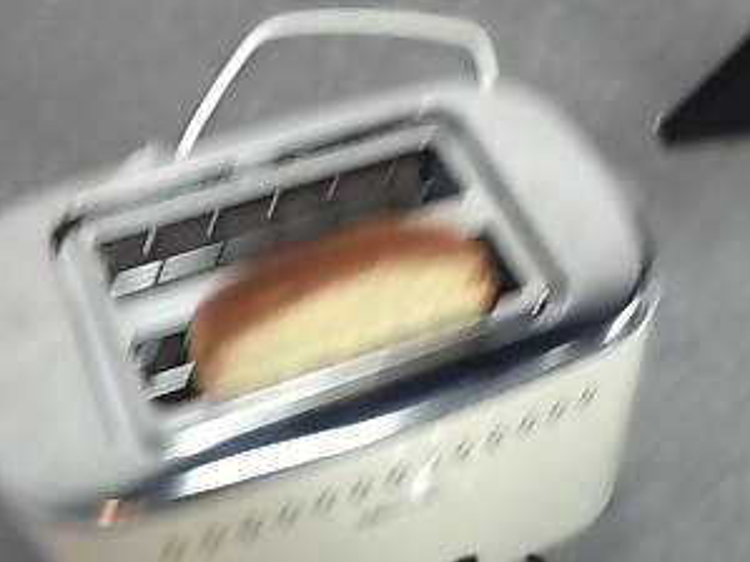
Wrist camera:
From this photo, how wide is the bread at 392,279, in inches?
1.6 inches
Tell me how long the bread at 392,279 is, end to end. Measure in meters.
0.105 meters
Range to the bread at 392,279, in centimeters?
36.9 centimeters
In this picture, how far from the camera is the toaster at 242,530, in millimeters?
381 millimeters
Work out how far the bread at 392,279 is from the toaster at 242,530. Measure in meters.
0.098 meters
